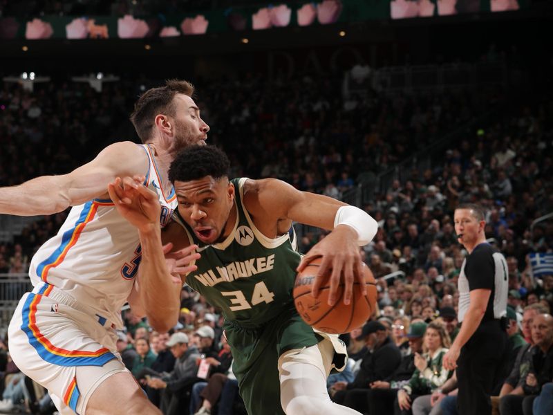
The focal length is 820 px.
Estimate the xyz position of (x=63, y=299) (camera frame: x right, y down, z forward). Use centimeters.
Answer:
(-101, 44, 391)

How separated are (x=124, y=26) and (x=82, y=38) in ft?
3.90

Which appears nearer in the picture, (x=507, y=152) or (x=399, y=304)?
(x=399, y=304)

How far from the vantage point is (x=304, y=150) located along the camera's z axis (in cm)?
1948

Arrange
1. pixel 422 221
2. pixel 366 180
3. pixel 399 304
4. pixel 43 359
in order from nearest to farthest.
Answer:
pixel 43 359
pixel 399 304
pixel 422 221
pixel 366 180

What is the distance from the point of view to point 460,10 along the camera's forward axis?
61.9 ft

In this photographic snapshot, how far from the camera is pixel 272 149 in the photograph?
20125mm

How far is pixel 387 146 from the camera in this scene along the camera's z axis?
18.2 metres

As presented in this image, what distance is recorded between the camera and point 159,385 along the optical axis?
1014 centimetres

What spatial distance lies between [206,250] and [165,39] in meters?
20.7

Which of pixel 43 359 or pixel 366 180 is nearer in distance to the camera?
pixel 43 359

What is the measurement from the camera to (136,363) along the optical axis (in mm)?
10836

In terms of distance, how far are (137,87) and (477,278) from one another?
1971cm

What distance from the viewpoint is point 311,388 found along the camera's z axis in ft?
12.9

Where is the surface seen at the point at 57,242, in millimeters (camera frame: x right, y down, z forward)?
(-1068, 170, 4016)

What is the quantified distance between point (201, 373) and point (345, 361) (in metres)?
5.58

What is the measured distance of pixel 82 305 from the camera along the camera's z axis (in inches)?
155

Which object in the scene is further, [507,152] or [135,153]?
[507,152]

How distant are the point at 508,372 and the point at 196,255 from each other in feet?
15.8

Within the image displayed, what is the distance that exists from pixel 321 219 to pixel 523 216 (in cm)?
1052

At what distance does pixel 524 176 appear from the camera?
48.2ft

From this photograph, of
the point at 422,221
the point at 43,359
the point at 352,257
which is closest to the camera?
the point at 352,257

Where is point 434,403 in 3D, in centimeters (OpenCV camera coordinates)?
(142, 176, 741)
